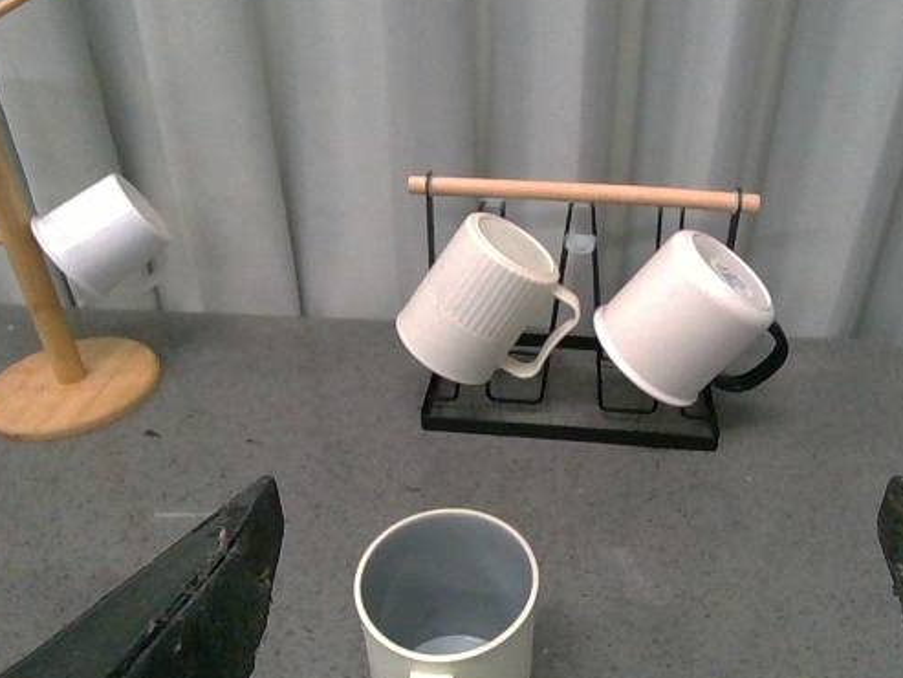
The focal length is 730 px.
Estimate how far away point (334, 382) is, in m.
0.610
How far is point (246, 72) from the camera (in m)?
0.581
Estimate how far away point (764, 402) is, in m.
0.599
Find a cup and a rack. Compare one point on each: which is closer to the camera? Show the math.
Cup: pixel (446, 585), depth: about 38.2 cm
Rack: pixel (76, 387), depth: about 58.2 cm
Depths: 38.2 < 58.2
Closer: cup
